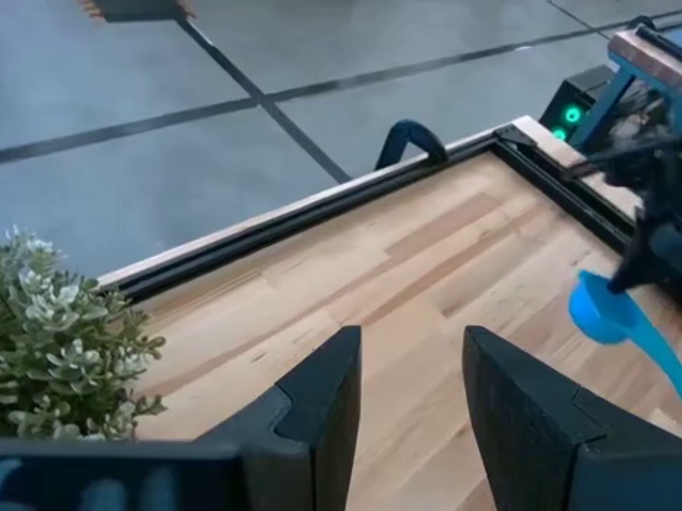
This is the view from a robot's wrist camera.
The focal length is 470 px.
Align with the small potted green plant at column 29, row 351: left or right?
Left, as far as I can tell.

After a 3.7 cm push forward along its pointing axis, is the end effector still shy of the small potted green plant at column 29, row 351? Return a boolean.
true

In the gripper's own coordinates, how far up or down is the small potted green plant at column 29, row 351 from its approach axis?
It's 4.1 cm down.

